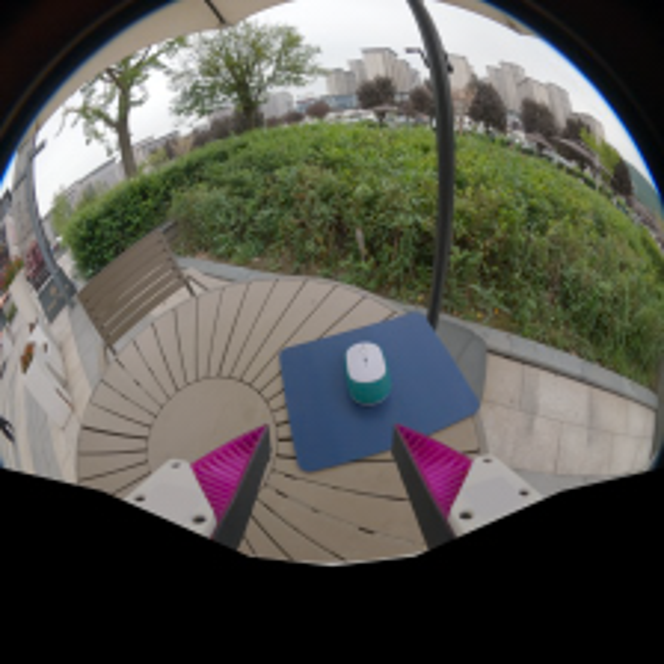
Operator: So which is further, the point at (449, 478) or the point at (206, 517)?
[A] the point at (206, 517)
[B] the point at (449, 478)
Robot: B
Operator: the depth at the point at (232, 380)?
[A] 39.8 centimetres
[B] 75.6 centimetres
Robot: A
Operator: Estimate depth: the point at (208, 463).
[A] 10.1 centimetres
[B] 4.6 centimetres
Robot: A
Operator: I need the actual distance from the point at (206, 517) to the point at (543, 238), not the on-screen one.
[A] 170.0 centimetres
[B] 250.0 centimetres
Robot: A
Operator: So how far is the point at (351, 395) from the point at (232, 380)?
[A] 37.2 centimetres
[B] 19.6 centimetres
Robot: B
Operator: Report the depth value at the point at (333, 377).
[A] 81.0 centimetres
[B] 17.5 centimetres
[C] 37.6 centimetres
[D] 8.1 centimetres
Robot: C
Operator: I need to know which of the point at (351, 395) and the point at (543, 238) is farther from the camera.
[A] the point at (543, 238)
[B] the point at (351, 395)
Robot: A
